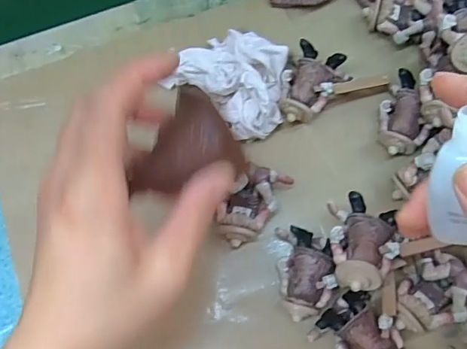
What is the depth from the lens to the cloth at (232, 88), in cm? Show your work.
Opposite edges: (160, 84), (281, 84)
True size across the view ~ 9.5 cm
Apparent size = 281 - 160 = 121 px
Focal length ~ 450 px
Distance from the camera = focal length * true size / apparent size = 450 * 9.5 / 121 = 35.3 cm
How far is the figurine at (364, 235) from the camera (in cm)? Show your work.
Opposite edges: (358, 191), (368, 291)
True size across the view ~ 6.5 cm
Apparent size = sqrt((368 - 358)**2 + (291 - 191)**2) = 100 px
Distance from the camera = focal length * true size / apparent size = 450 * 6.5 / 100 = 29.2 cm
